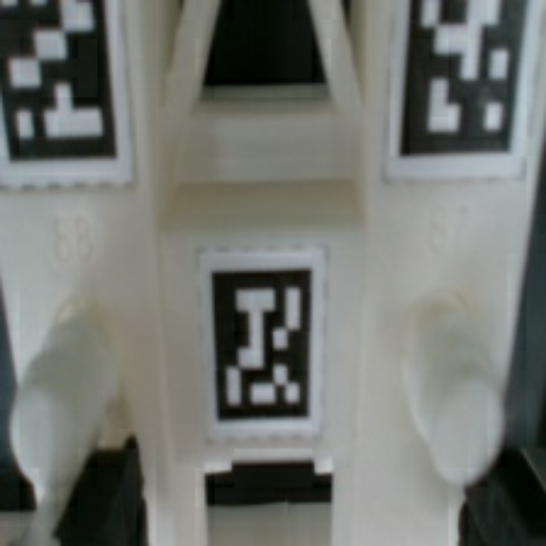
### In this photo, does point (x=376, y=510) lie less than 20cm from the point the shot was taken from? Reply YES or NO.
YES.

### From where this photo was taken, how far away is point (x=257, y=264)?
Roughly 7.5cm.

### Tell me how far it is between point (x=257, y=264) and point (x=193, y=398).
Roughly 2.2cm.

